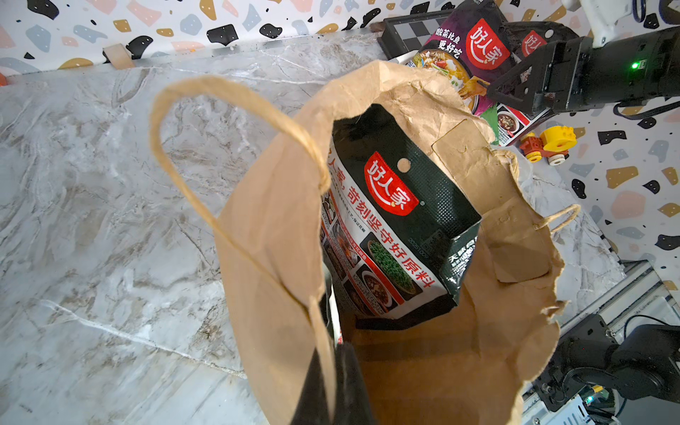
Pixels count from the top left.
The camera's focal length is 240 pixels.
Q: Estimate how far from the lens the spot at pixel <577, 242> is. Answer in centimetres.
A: ~50.8cm.
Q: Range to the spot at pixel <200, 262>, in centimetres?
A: ~35.3cm.
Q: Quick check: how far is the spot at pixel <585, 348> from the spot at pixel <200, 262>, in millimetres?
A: ~638mm.
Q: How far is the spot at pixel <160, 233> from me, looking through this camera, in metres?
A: ~0.354m.
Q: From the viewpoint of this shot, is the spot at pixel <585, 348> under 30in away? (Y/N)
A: Y.
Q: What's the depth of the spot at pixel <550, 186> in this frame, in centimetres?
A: ~53.8cm.
